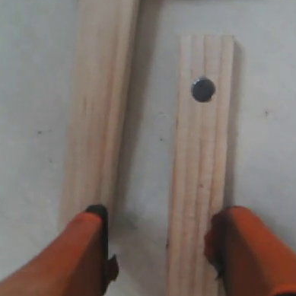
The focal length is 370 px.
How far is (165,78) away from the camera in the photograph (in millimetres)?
123

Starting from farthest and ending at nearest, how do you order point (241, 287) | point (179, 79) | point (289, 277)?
point (179, 79)
point (241, 287)
point (289, 277)

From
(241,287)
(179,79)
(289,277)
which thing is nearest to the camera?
(289,277)

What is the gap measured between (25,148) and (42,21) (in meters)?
0.045

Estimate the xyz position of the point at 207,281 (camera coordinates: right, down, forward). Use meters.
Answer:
(0.019, 0.042, 0.121)

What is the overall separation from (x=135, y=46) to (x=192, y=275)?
7.7cm

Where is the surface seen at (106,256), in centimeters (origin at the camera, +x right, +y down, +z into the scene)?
(-1.2, 3.2, 11.4)

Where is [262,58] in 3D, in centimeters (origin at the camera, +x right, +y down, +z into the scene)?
(3.6, -2.9, 11.7)

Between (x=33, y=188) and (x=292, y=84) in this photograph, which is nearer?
(x=292, y=84)

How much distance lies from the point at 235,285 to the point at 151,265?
35 millimetres

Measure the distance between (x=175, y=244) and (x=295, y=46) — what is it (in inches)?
2.89

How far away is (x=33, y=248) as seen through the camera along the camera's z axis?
0.456ft

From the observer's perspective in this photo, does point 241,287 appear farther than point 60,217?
No

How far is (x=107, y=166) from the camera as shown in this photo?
0.122 meters

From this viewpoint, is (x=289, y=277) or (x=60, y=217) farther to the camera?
(x=60, y=217)

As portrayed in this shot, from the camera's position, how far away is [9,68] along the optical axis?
0.135 m

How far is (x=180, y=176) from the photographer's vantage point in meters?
0.120

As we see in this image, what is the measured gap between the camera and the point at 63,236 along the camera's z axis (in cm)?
9.5

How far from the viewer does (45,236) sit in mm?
138

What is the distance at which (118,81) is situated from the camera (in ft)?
0.385

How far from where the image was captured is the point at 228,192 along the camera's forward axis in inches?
4.84

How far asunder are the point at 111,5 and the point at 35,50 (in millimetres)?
34

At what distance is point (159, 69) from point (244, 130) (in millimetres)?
34
